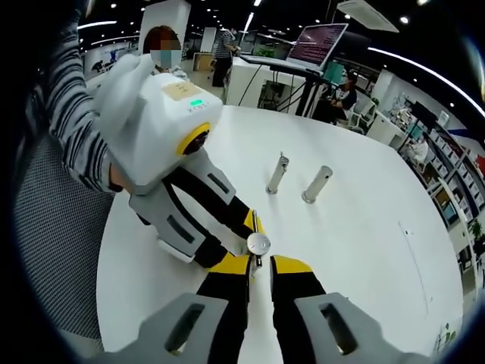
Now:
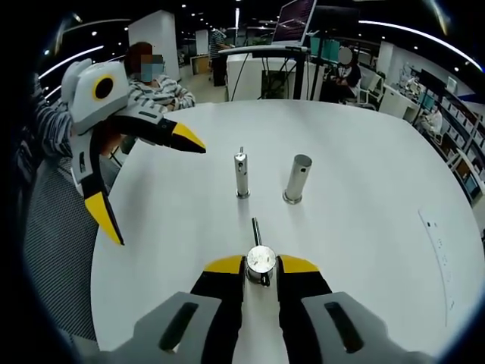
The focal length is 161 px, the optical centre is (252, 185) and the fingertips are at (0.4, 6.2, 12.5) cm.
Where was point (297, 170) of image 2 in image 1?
[321, 177]
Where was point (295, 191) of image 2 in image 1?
[313, 193]
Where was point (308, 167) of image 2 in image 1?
[330, 176]
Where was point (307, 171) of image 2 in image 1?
[328, 178]
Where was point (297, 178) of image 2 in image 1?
[318, 183]
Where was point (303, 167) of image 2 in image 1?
[327, 175]
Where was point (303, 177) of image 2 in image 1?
[323, 183]
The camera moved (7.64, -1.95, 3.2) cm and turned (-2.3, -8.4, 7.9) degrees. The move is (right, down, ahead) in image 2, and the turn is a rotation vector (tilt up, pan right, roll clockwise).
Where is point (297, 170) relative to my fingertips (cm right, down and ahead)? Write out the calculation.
Match in image 1: (321, 177)
Lens distortion: too large to triangulate
Depth by eye ~ 16.2 cm
Right of the camera = (x - centre x) * depth / focal length = (297 - 252) * 16.2 / 161 = 4.5 cm
Down from the camera = (y - centre y) * depth / focal length = (170 - 185) * 16.2 / 161 = -1.5 cm
From the fingertips = (right, down, depth) - fingertips = (4.5, -1.5, 16.2) - (0.4, 6.2, 12.5) = (4.1, -7.7, 3.7) cm
Between the fingers? no
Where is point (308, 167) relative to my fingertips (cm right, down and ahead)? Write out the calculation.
Match in image 1: (330, 176)
Lens distortion: too large to triangulate
Depth by eye ~ 15.5 cm
Right of the camera ~ 5.7 cm
Down from the camera ~ -1.8 cm
From the fingertips = (right, down, depth) - fingertips = (5.7, -1.8, 15.5) - (0.4, 6.2, 12.5) = (5.3, -8.0, 3.0) cm
Between the fingers? no
